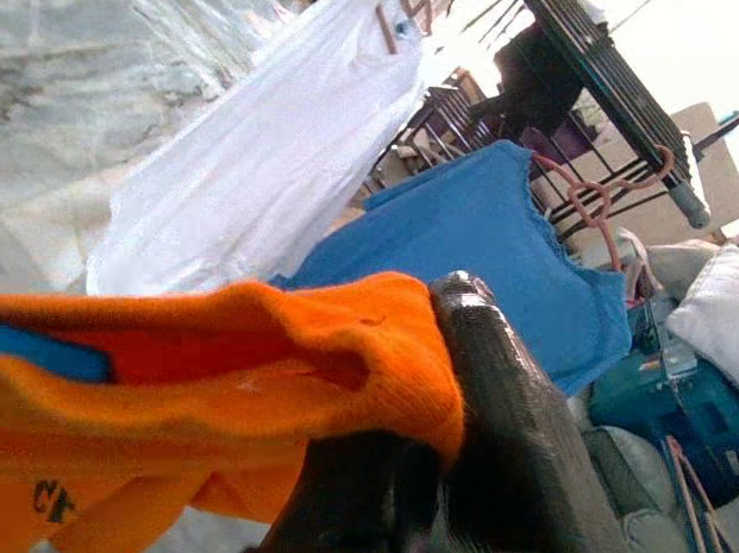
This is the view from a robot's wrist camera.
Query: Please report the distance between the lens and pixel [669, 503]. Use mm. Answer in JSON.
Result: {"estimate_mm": 784}
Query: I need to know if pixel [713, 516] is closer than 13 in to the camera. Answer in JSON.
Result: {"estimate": false}
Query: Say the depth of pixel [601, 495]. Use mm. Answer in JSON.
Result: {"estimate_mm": 60}
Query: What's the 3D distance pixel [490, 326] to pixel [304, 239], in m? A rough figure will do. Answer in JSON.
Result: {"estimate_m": 0.57}
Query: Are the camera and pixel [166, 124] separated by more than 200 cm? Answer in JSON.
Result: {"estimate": false}
